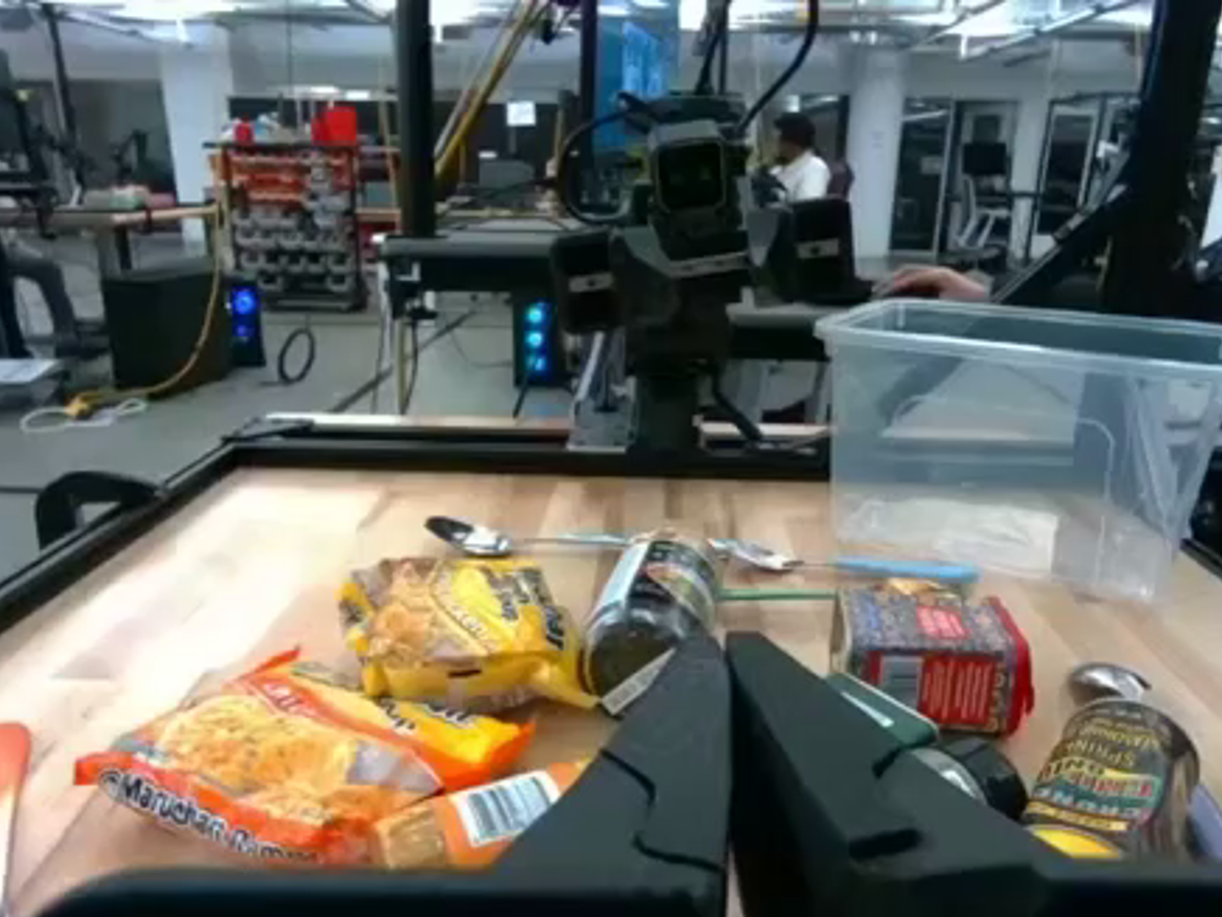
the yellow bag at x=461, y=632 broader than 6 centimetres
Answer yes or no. yes
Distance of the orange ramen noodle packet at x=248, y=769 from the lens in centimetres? approximately 32.9 centimetres
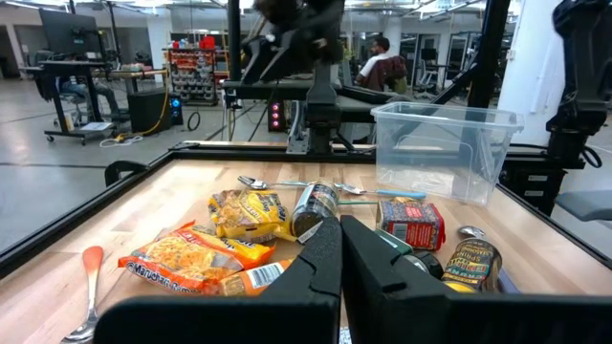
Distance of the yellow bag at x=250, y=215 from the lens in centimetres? approximately 41.1 centimetres
